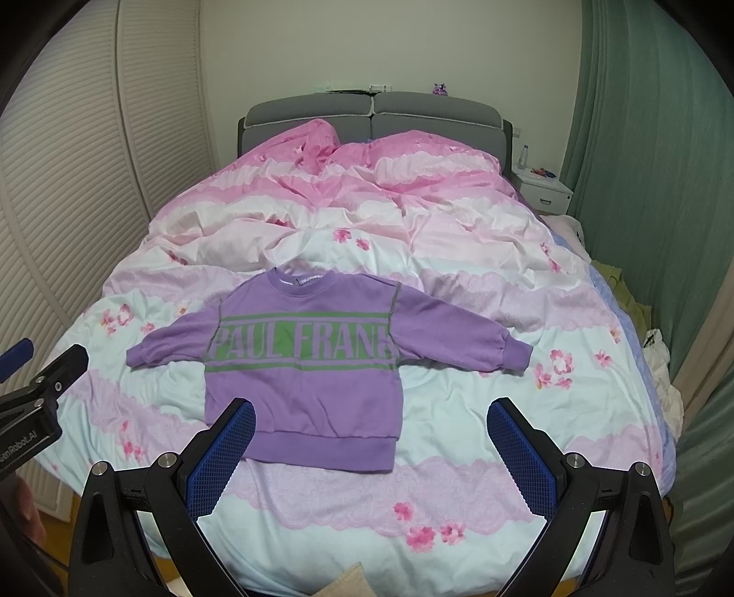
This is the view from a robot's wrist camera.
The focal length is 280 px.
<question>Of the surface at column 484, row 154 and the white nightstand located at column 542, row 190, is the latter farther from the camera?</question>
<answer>yes</answer>
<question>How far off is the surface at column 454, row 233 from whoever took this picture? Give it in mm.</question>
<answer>647 millimetres</answer>
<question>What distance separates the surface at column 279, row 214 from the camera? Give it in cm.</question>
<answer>67.7 centimetres</answer>
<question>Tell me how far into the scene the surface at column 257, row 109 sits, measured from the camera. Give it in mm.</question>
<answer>1444 millimetres</answer>
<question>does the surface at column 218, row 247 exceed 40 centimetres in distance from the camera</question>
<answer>yes</answer>
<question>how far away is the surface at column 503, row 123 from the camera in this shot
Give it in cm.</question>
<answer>143.8 centimetres</answer>
